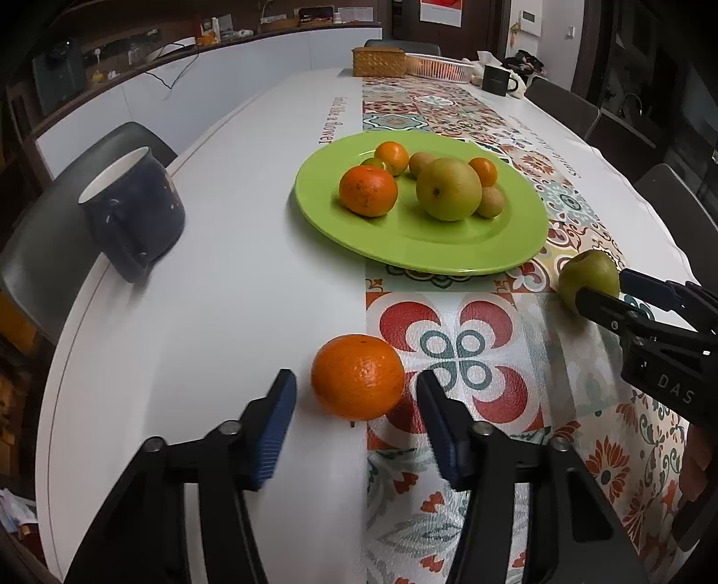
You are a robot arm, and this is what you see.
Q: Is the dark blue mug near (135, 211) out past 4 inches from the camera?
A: yes
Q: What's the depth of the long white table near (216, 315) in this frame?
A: 6.4 inches
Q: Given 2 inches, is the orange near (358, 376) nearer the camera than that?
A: no
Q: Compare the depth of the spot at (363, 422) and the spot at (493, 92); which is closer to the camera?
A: the spot at (363, 422)
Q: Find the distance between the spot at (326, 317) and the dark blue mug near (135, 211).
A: 6.7 inches
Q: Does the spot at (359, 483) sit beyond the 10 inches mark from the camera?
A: no
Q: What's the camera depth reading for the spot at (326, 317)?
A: 6.3 inches
